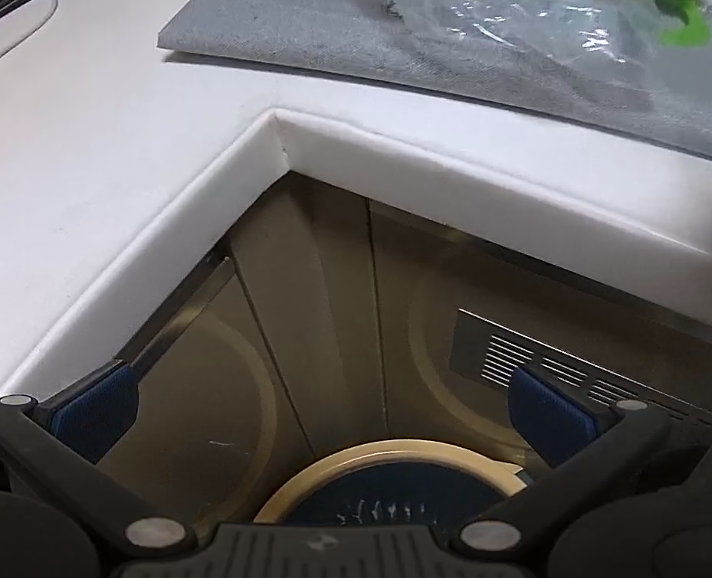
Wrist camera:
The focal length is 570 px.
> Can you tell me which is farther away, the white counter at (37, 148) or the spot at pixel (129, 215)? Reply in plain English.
Between the spot at pixel (129, 215) and the white counter at (37, 148), the one that lies farther from the camera is the white counter at (37, 148).
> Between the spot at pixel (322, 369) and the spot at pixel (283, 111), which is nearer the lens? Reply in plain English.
Between the spot at pixel (322, 369) and the spot at pixel (283, 111), the nearer to the camera turns out to be the spot at pixel (283, 111).
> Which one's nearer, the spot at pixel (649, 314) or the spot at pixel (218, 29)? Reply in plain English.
The spot at pixel (649, 314) and the spot at pixel (218, 29) differ in depth, and the closer of them is the spot at pixel (649, 314).
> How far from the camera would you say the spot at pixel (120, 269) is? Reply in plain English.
From the viewpoint of this photo, the spot at pixel (120, 269) is 0.23 meters away.
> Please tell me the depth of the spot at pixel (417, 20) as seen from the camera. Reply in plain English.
The range from the camera to the spot at pixel (417, 20) is 0.26 meters.
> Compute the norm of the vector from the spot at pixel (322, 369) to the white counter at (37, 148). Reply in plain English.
The direct distance between the spot at pixel (322, 369) and the white counter at (37, 148) works out to 0.29 meters.
